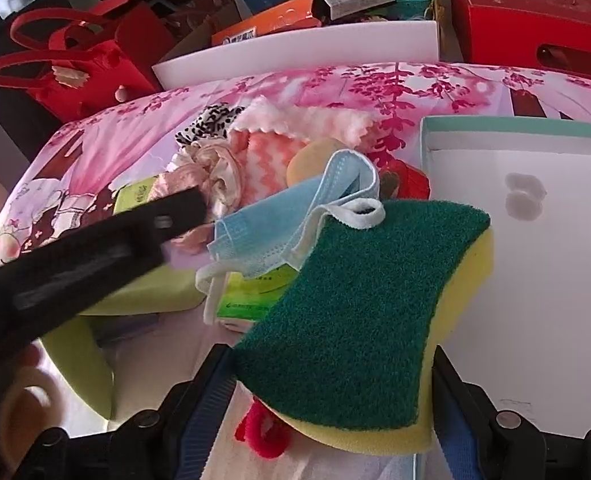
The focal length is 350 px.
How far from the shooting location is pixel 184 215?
14.5 cm

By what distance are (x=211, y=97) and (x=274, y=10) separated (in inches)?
5.54

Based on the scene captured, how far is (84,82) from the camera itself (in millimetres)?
467

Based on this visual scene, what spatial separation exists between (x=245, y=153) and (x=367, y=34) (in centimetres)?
22.8

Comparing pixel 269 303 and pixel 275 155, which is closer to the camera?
pixel 269 303

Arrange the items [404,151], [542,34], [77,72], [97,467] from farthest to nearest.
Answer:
1. [77,72]
2. [542,34]
3. [404,151]
4. [97,467]

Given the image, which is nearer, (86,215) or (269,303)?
(269,303)

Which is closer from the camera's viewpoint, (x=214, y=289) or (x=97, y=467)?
(x=97, y=467)

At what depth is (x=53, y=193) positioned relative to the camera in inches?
14.55

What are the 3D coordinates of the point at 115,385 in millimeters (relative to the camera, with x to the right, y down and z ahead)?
(-120, 92, 194)

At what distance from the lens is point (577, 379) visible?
11.9 centimetres

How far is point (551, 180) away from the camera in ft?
0.63

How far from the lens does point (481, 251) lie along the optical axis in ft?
0.36

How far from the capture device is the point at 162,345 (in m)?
0.20

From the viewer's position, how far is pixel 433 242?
0.11 meters

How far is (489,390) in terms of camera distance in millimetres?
135

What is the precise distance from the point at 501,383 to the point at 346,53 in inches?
14.46

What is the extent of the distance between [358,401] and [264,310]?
9.4cm

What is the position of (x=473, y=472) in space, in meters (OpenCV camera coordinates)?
(0.038, 0.051, 0.057)

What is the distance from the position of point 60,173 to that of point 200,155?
1.005 ft

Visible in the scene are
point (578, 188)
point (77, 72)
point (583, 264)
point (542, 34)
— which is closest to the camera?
point (583, 264)

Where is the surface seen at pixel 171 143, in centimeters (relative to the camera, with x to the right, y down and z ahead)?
(-13.1, -10.2, 34.4)

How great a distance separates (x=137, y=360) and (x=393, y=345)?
0.574 feet
